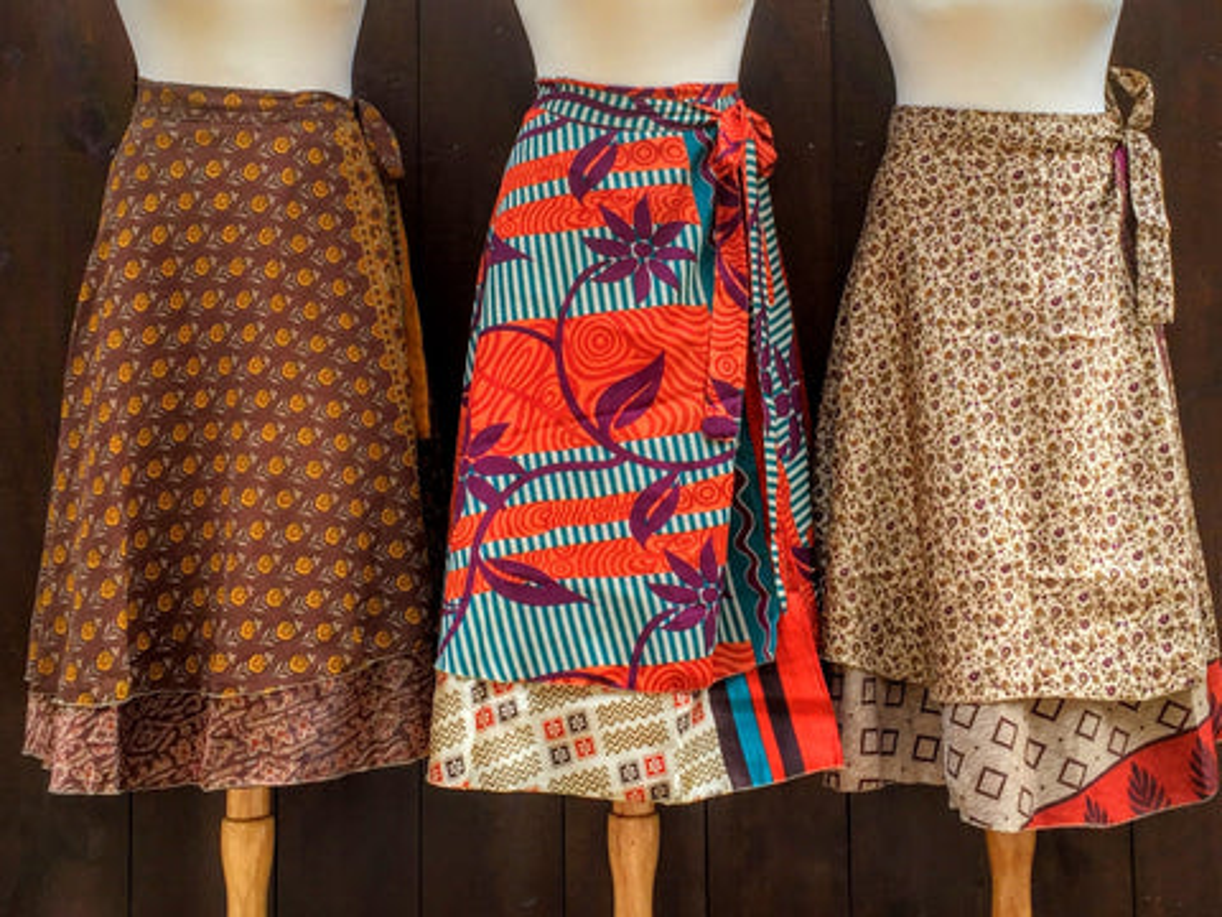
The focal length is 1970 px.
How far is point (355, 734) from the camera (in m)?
2.384
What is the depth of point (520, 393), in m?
2.297
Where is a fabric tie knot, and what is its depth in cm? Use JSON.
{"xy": [1144, 194], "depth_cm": 240.3}
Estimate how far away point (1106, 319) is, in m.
2.360
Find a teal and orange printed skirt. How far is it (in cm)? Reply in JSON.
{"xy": [630, 469], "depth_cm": 227.8}
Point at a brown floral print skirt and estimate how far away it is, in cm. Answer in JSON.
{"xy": [235, 459], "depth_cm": 235.5}
